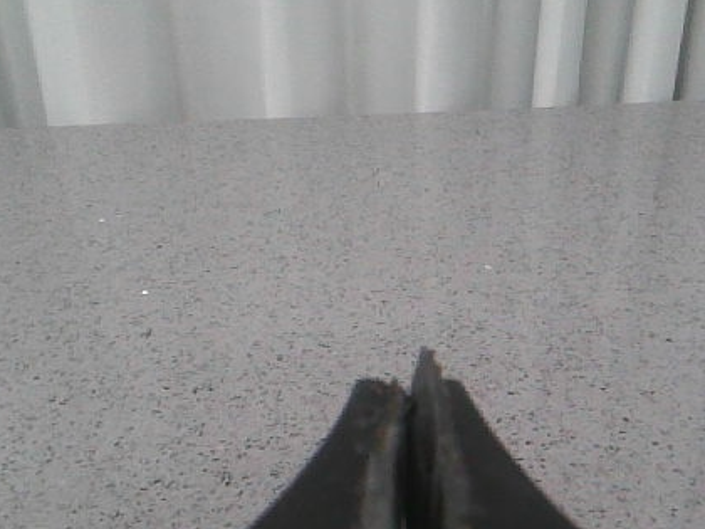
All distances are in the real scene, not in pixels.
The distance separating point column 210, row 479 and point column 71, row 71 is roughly 46.2 cm.
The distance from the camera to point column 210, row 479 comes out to 34.6 cm.
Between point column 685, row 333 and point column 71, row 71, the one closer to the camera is point column 685, row 333.
